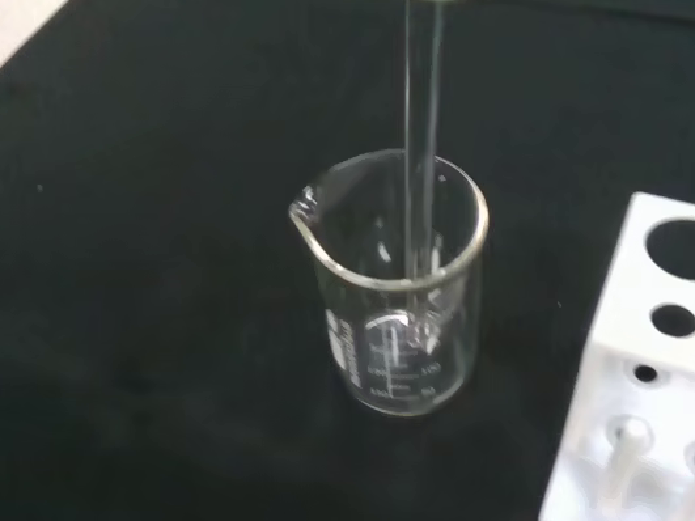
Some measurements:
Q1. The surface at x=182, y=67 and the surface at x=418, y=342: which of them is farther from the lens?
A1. Of the surface at x=182, y=67 and the surface at x=418, y=342, the one with the larger depth is the surface at x=182, y=67.

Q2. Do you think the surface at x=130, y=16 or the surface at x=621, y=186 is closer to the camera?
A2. For the surface at x=130, y=16 versus the surface at x=621, y=186, closer to the camera is the surface at x=621, y=186.

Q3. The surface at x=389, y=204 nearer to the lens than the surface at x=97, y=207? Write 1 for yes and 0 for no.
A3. 1

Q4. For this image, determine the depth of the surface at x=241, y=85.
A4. The surface at x=241, y=85 sits 50.4 centimeters from the camera.

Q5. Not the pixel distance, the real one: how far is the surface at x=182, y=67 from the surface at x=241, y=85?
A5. As the crow flies, the surface at x=182, y=67 to the surface at x=241, y=85 is 4.7 centimeters.

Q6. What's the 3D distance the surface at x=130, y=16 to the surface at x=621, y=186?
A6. The distance separating the surface at x=130, y=16 and the surface at x=621, y=186 is roughly 35.3 centimeters.

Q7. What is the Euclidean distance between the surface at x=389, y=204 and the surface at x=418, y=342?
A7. The distance separating the surface at x=389, y=204 and the surface at x=418, y=342 is roughly 5.9 centimeters.

